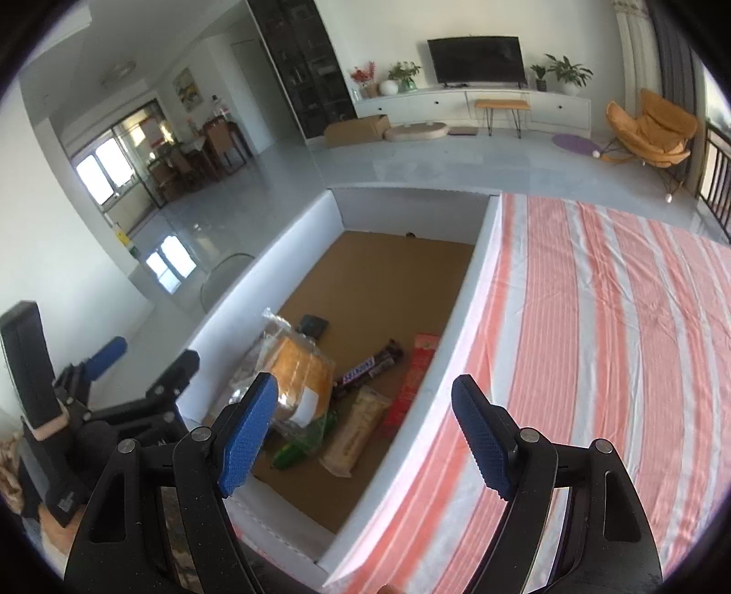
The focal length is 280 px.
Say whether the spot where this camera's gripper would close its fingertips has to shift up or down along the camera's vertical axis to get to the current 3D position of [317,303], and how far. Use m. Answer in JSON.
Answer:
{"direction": "up", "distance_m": 0.035}

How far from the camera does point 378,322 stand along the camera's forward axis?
0.357m

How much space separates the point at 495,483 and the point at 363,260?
1.318ft

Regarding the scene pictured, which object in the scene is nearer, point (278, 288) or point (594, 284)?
point (594, 284)

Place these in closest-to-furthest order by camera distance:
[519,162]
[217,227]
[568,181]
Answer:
1. [568,181]
2. [519,162]
3. [217,227]

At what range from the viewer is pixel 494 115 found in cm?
191.9

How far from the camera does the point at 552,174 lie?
138.5 centimetres

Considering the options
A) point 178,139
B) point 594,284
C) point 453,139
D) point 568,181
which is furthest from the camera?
point 178,139

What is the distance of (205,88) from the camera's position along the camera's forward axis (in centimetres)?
283.5

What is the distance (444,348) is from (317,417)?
0.140 m

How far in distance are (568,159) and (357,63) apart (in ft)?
7.257

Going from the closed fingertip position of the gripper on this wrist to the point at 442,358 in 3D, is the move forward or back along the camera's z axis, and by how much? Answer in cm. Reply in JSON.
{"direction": "forward", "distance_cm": 8.3}

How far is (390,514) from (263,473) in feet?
0.483

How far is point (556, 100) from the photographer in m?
1.503

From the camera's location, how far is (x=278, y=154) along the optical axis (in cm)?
328.8

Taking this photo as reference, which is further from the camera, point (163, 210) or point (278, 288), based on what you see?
point (163, 210)

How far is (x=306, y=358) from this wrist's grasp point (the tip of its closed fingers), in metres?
0.160

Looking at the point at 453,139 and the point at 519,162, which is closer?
the point at 519,162

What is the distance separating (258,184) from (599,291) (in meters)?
3.055

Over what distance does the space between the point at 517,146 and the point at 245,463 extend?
2437mm

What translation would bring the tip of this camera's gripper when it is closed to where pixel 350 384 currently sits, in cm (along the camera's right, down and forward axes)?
(-1.4, 5.5, 17.8)

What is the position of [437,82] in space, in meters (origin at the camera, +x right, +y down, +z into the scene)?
(0.743, -2.144, 2.069)

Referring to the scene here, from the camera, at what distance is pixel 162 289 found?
199.6cm

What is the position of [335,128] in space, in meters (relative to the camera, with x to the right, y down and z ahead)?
(-0.273, -1.779, 2.492)

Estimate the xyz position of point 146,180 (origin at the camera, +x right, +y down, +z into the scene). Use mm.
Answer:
(-3634, -2056, 3401)

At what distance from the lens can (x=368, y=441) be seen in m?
0.262

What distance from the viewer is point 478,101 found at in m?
1.871
